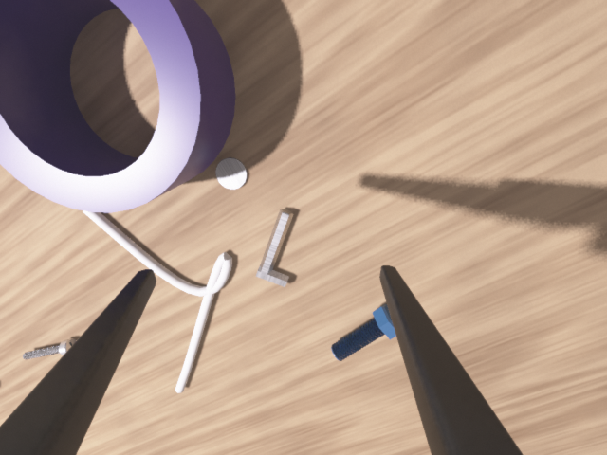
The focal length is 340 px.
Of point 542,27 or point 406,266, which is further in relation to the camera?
point 406,266

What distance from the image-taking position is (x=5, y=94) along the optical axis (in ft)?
0.495

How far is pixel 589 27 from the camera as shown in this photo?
0.503 ft

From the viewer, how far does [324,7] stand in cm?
16.2

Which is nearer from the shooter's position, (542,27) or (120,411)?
(542,27)

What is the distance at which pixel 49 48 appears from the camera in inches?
6.60

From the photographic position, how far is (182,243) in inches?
8.49

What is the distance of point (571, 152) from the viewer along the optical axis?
0.566 ft

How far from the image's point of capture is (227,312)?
23.1 cm

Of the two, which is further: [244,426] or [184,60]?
[244,426]

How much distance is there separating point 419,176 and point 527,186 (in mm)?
57

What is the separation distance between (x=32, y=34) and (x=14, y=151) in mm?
54

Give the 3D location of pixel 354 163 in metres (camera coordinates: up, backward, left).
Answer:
(0.035, -0.186, -0.028)

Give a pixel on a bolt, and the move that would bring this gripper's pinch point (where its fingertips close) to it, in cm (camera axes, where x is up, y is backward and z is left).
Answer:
(365, 334), offset (-5.1, -9.7, -5.0)

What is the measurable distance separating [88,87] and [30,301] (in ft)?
0.540

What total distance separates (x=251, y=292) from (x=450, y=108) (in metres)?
0.158

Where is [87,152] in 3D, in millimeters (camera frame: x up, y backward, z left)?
(40, -179, 114)

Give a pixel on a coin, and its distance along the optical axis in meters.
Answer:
[231, 173], 0.194 meters

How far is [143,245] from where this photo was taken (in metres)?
0.220

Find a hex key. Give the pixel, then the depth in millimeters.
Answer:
[275,249], 202 millimeters
